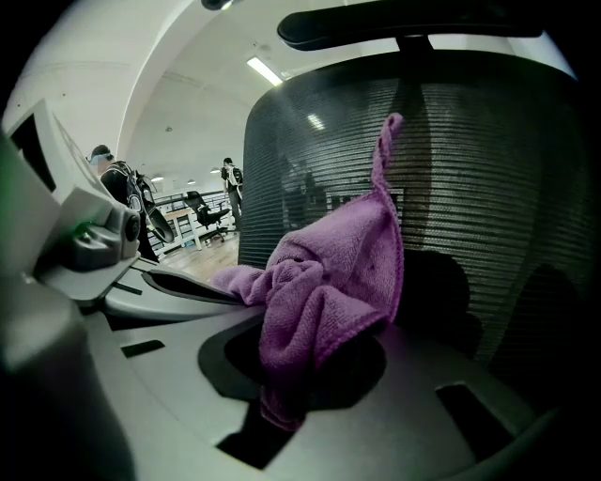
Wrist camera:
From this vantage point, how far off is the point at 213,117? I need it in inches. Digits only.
107.5
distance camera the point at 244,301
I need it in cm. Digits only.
10.9
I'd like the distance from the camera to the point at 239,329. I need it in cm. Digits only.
6.5
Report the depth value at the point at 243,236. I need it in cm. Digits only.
15.8
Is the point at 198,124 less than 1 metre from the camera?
Nope
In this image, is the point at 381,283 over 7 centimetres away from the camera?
Yep
